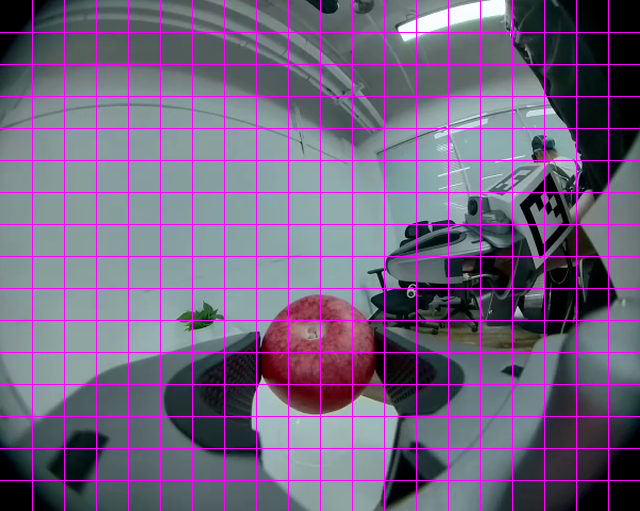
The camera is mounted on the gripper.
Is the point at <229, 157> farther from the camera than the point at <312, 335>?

Yes

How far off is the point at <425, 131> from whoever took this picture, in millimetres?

1665 mm from the camera.

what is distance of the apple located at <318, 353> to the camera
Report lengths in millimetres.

Roughly 65 mm.

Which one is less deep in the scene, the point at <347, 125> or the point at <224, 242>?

That's the point at <224, 242>.

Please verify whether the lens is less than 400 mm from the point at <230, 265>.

No

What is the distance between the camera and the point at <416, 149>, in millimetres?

Roughly 1840 mm.

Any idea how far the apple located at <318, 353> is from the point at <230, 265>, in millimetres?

I get 912 mm.

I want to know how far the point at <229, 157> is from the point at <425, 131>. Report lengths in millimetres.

Approximately 2468 mm.

